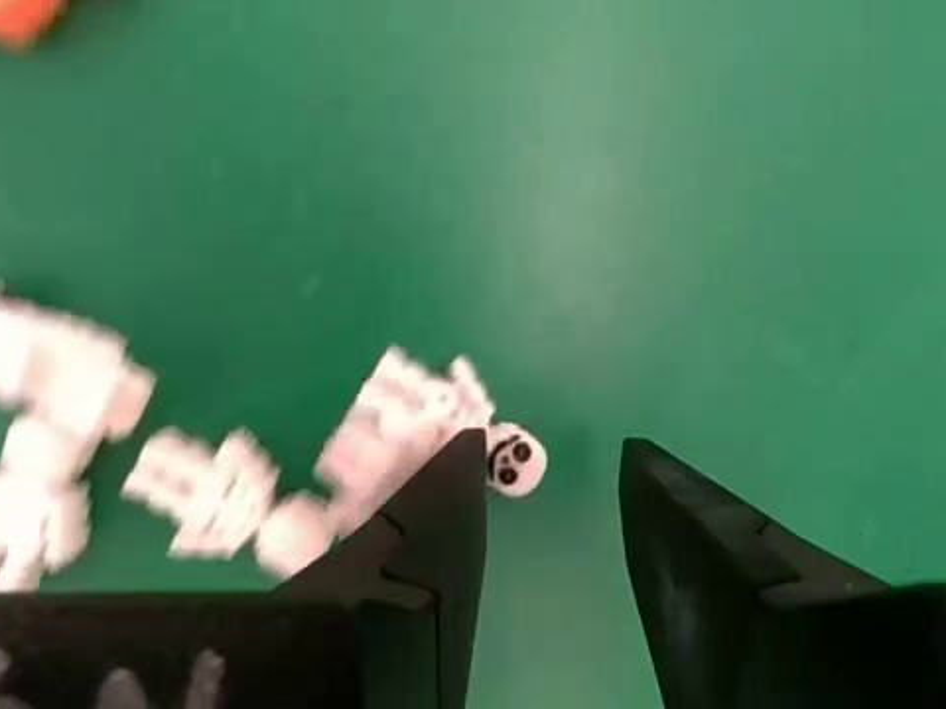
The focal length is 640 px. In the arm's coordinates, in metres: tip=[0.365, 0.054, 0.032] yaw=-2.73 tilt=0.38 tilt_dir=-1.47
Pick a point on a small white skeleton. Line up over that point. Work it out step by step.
Small white skeleton: at (207, 489)
Where the gripper would land: (532, 456)
Gap right in the image ≈ -0.056 m
Gap up in the image ≈ -0.004 m
Image right, in the arm's axes = (cos(yaw), sin(yaw)) = (cos(-2.73), sin(-2.73)) = (-0.916, -0.400)
Image up, in the arm's axes = (-sin(yaw), cos(yaw)) = (0.400, -0.916)
Move = gap right × image right + gap up × image up = -0.056 × (-0.916, -0.400) + (-0.004) × (0.400, -0.916) = (0.050, 0.026) m
New position = tip + move = (0.365, 0.054) + (0.050, 0.026) = (0.415, 0.080) m
Length of the move = √(0.050² + 0.026²) = 0.056 m
Lined up before moving (within 0.02 m)? 0.056 ≥ 0.02, so no
